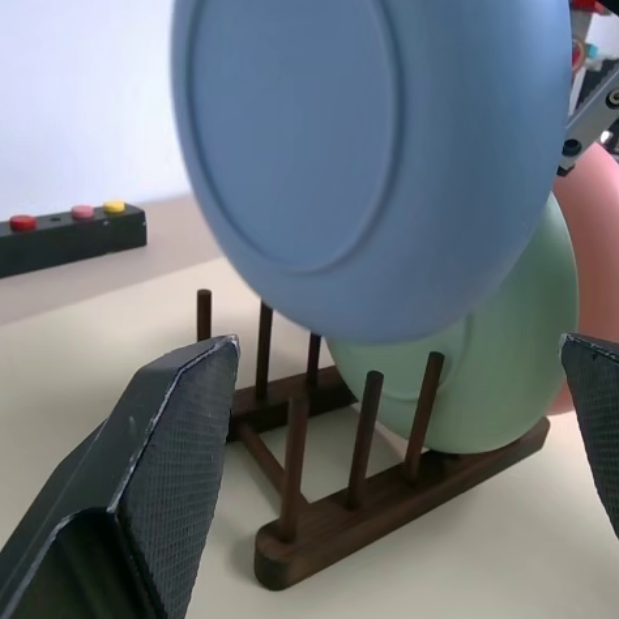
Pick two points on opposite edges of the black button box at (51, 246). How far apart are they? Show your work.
Real size ≈ 5.3 cm
Edges: (44, 214), (55, 265)
Size in the image = √((55 - 44)² + (265 - 214)²) = 52 px
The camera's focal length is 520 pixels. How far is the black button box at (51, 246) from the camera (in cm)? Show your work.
Distance from the camera = focal length × real size / size in the image = 520 × 5.3 / 52 = 53.0 cm
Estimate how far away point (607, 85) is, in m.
0.180
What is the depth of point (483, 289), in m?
0.192
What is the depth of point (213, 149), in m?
0.216
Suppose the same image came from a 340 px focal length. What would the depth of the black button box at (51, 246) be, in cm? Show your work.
Distance from the camera = focal length × real size / size in the image = 340 × 5.3 / 52 = 34.7 cm
